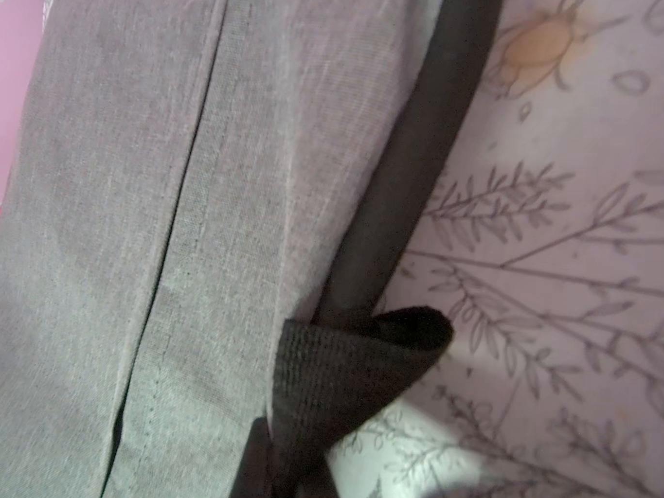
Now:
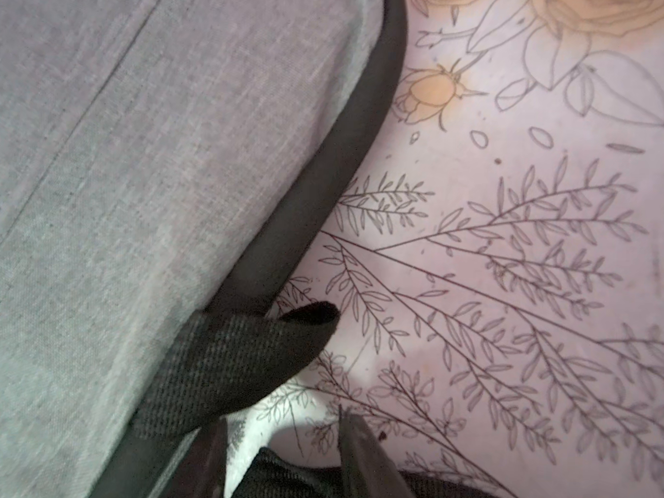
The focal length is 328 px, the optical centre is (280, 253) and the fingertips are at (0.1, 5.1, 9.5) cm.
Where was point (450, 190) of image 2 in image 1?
[599, 164]
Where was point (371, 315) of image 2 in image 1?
[517, 349]
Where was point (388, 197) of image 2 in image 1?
[505, 195]
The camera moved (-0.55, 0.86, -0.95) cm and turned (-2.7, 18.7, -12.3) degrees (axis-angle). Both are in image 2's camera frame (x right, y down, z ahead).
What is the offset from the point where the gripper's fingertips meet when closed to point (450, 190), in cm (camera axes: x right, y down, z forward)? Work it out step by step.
In image 1: (599, 164)
Lens distortion: small
Corrected for the turn = (599, 164) rotated by (2.7, -18.7, 12.3) degrees = (448, 214)
Parallax in y = 214 - 190 = 24 px
Pixels from centre = 214 - 253 = -39 px
Depth = (focal length * move down - pixels from centre * move ahead) / parallax = (328 * 0.86 - (-39) * (-0.95)) / 24 = (282.08 - 37.05) / 24 = 245.03 / 24 = 10.2 cm
Right of the camera: about 5.3 cm
Down from the camera: about -1.8 cm
Offset = (right, down, depth) - fingertips = (5.3, -1.8, 10.2) - (0.1, 5.1, 9.5) = (5.2, -6.9, 0.7) cm
Between the fingers? no
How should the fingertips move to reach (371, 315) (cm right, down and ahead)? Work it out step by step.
In image 1: (517, 349)
Lens distortion: small
Corrected for the turn = (517, 349) rotated by (2.7, -18.7, 12.3) degrees = (361, 350)
Parallax in y = 350 - 315 = 35 px
Pixels from centre = 350 - 253 = 97 px
Depth = (focal length * move down - pixels from centre * move ahead) / parallax = (328 * 0.86 - 97 * (-0.95)) / 35 = (282.08 - (-92.15)) / 35 = 374.23 / 35 = 10.7 cm
Right of the camera = (x - centre x) * depth / focal length = (371 - 280) * 10.7 / 328 = 3.0 cm
Down from the camera = (y - centre y) * depth / focal length = (315 - 253) * 10.7 / 328 = 2.0 cm
Offset = (right, down, depth) - fingertips = (3.0, 2.0, 10.7) - (0.1, 5.1, 9.5) = (2.9, -3.1, 1.2) cm
Between the fingers? no
